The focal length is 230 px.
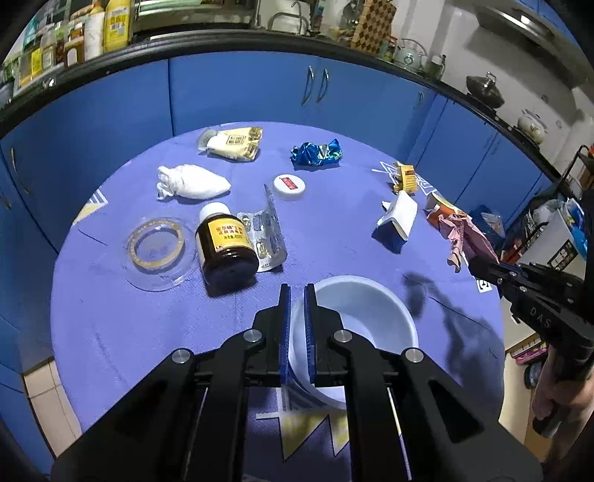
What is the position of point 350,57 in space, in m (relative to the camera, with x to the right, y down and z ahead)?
(0.158, -0.531, 0.502)

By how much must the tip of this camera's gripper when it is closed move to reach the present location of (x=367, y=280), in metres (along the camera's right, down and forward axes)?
(0.048, -0.007, 0.018)

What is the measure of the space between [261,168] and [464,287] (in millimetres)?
312

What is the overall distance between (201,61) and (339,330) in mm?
469

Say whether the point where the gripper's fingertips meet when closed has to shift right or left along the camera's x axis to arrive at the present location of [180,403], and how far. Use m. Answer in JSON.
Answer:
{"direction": "left", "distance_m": 0.033}

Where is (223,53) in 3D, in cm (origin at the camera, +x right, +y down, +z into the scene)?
(-14.1, -35.7, 31.8)

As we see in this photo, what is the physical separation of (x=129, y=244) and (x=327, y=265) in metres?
0.199

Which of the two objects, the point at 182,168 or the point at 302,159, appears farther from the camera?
the point at 302,159

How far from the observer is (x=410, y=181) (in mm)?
312

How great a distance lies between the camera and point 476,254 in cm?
15.9

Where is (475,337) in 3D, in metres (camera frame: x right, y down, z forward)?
(0.203, 0.112, 0.182)

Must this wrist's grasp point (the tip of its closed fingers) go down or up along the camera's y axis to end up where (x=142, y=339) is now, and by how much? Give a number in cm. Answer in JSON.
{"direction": "down", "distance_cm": 4.3}

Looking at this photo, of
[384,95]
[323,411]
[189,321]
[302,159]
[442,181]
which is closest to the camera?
[323,411]

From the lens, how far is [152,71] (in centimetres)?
25.6

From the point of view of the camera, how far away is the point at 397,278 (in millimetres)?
220

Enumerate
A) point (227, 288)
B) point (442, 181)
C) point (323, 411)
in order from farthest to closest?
point (442, 181) → point (227, 288) → point (323, 411)

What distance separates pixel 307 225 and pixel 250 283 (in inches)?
3.59

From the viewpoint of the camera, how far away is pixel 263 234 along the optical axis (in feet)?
0.730

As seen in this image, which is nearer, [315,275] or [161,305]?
[161,305]

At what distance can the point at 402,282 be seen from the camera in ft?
0.715

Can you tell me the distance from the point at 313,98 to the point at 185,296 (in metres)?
0.596

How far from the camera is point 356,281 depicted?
147 millimetres

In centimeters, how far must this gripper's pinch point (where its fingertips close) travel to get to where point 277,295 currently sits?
5.9

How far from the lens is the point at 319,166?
0.329 metres

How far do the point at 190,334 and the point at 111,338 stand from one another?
73mm

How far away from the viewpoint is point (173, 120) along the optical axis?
0.361 metres

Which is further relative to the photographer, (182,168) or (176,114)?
(176,114)
